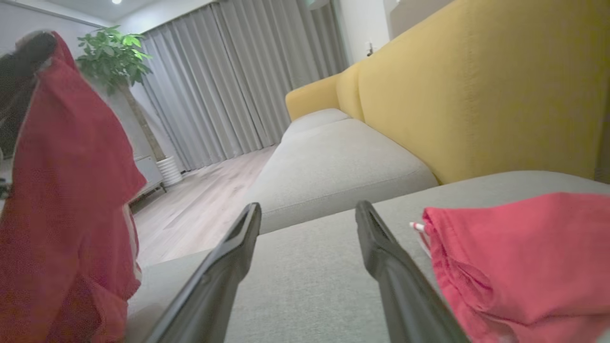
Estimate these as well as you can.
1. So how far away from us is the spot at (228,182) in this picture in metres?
2.38 m
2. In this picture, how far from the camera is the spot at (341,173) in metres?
0.64 m
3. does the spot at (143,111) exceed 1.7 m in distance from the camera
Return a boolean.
True
